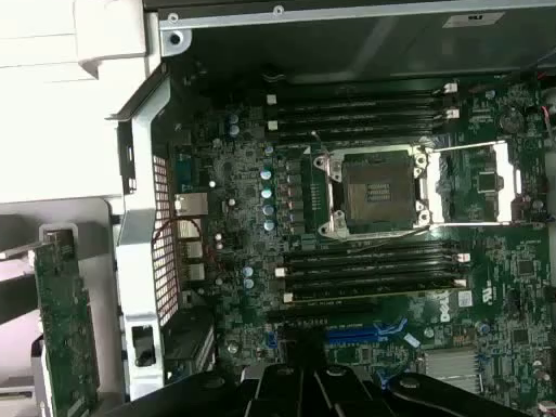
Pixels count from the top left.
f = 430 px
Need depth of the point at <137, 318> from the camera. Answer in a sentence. The point at <137, 318> lies at roughly 20 centimetres from the camera.
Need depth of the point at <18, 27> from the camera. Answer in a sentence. The point at <18, 27> lies at roughly 37 centimetres from the camera.
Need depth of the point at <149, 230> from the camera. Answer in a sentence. The point at <149, 230> lies at roughly 21 centimetres from the camera.
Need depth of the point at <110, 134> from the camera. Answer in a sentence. The point at <110, 134> lies at roughly 37 centimetres from the camera.
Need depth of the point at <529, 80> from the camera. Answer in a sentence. The point at <529, 80> lies at roughly 35 centimetres from the camera.
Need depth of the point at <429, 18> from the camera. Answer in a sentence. The point at <429, 18> lies at roughly 24 centimetres from the camera.
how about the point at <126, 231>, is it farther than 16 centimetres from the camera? yes
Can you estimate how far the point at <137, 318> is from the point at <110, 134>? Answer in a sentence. A straight line from the point at <110, 134> to the point at <137, 318> would be 22 centimetres long.
